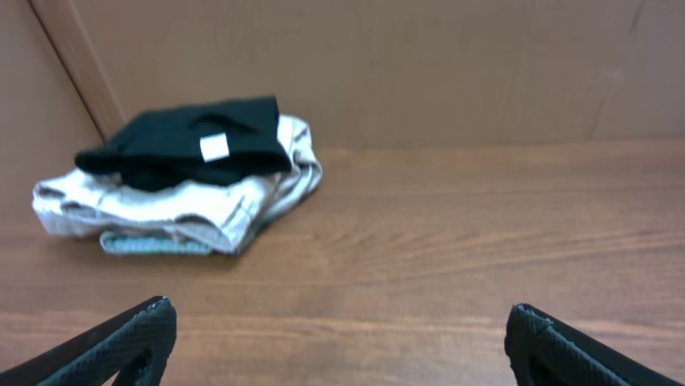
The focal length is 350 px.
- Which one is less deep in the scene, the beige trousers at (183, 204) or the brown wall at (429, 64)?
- The beige trousers
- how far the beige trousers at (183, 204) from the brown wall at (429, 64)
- 40.1 cm
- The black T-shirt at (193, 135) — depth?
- 37.2 cm
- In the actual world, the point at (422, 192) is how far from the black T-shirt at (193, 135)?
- 29.5 cm
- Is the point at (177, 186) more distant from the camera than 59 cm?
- No
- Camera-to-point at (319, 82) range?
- 55.4 cm
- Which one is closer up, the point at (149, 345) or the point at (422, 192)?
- The point at (149, 345)
